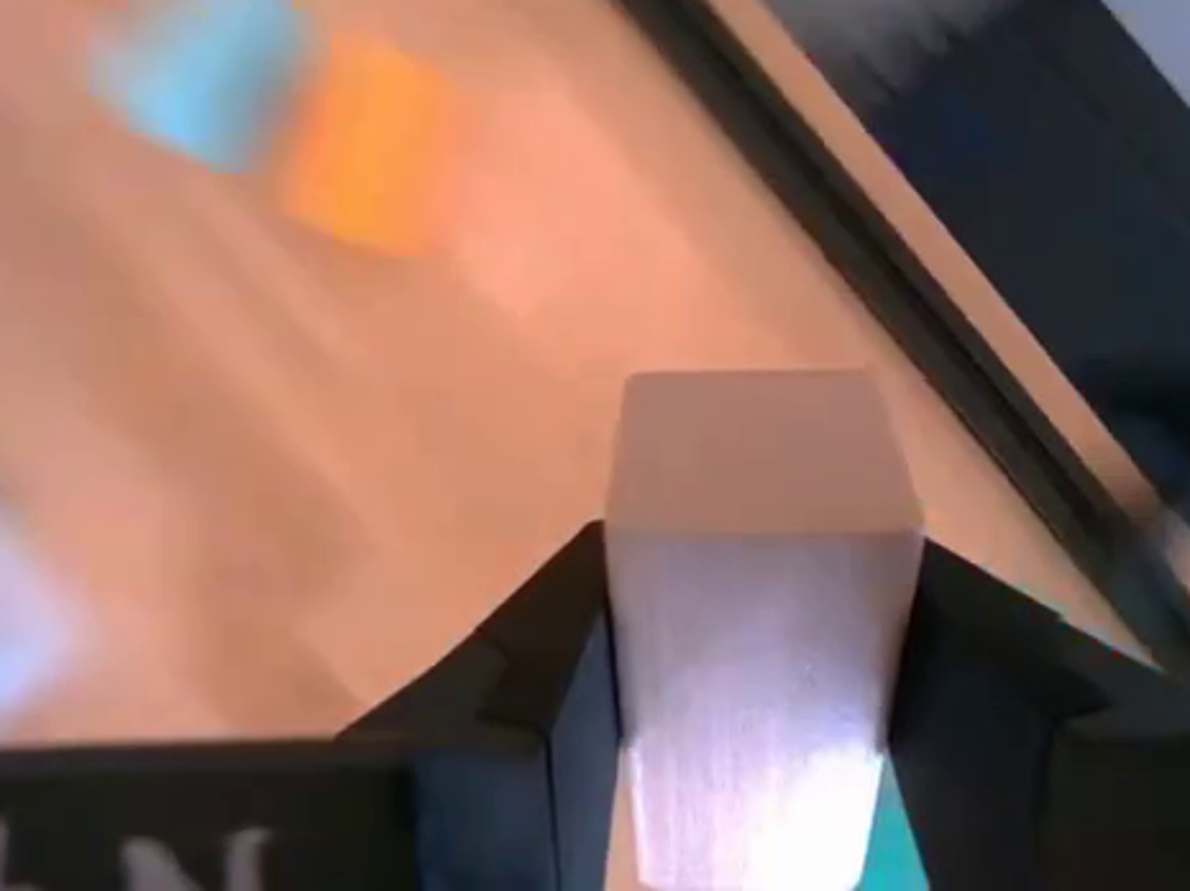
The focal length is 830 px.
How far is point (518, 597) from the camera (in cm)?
8.0
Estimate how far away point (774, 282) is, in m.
0.290
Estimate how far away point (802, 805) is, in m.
0.098
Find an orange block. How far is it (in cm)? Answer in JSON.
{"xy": [372, 119], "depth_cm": 27.6}
